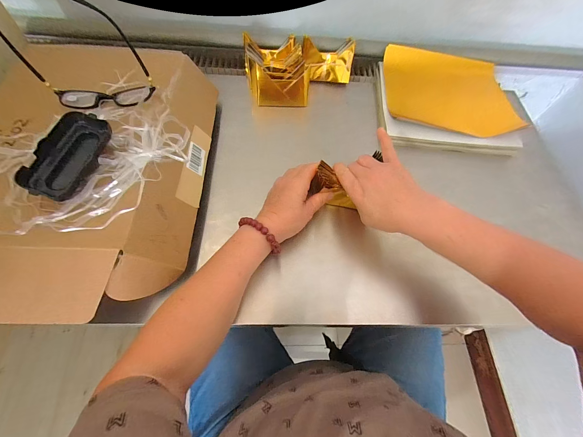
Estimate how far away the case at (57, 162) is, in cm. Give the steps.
Endpoints: (96, 116), (36, 195)
Real size ≈ 11.9 cm
Apparent size = sqrt((96 - 36)^2 + (195 - 116)^2) = 99 px
Focal length ≈ 260 px
Distance = focal length * real size / apparent size = 260 * 11.9 / 99 = 31.3 cm
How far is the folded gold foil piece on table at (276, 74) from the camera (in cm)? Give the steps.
Endpoints: (291, 35), (290, 107)
Real size ≈ 14.4 cm
Apparent size = sqrt((291 - 290)^2 + (107 - 35)^2) = 72 px
Distance = focal length * real size / apparent size = 260 * 14.4 / 72 = 52.0 cm
